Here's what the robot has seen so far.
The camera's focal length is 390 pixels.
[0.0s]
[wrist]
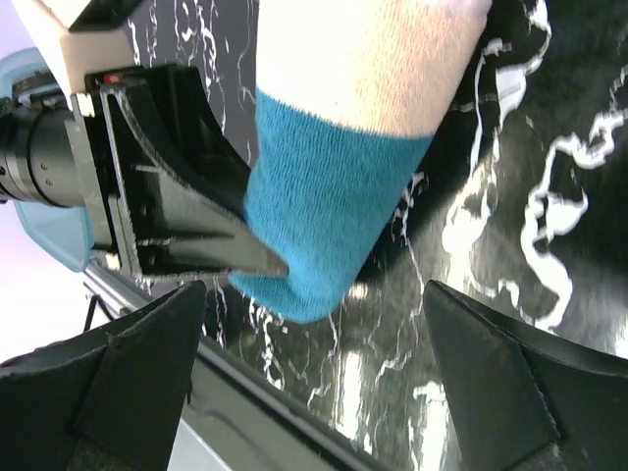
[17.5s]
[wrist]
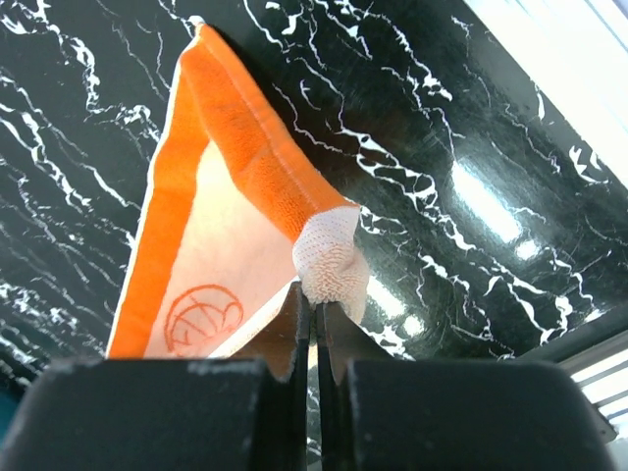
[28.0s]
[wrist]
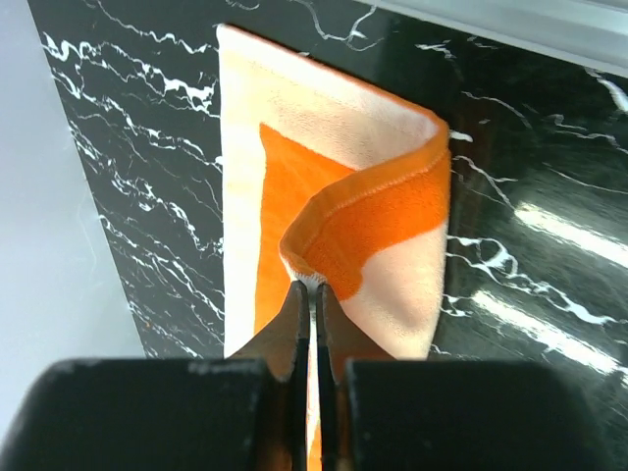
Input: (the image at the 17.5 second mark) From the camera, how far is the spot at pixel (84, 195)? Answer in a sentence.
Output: That's 419mm.
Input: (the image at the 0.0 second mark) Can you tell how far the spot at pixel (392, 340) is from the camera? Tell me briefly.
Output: About 250mm.
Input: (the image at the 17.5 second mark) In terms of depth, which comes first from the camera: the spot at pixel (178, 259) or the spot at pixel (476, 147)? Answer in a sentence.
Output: It's the spot at pixel (476, 147).
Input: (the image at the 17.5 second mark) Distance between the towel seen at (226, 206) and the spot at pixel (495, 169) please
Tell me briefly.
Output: Roughly 242mm.
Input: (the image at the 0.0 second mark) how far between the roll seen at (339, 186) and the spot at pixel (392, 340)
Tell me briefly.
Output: Roughly 128mm.
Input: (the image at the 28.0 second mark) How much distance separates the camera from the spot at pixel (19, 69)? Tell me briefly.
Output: Maybe 421mm.
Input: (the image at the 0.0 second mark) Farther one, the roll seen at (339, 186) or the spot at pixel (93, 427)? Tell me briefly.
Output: the roll seen at (339, 186)
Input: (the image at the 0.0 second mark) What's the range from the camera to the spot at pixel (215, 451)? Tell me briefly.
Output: Depth: 474mm.
